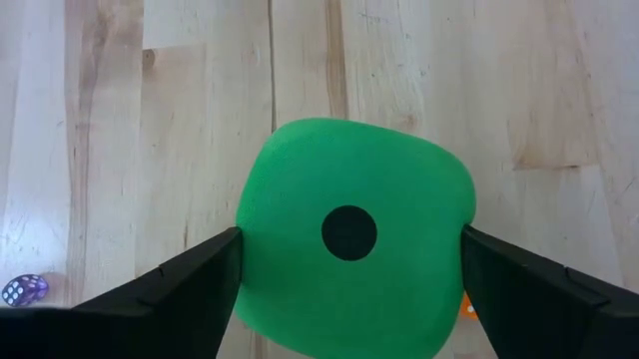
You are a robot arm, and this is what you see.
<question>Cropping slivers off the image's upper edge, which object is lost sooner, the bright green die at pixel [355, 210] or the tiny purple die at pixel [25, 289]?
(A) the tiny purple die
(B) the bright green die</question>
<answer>(B) the bright green die</answer>
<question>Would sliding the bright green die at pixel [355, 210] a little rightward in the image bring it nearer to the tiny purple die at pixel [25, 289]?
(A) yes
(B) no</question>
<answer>(B) no</answer>
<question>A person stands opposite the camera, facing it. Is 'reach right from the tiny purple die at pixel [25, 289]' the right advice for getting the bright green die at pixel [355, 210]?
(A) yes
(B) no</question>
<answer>(B) no</answer>
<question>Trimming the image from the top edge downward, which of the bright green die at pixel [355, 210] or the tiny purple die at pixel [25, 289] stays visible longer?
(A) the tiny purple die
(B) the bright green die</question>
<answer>(A) the tiny purple die</answer>
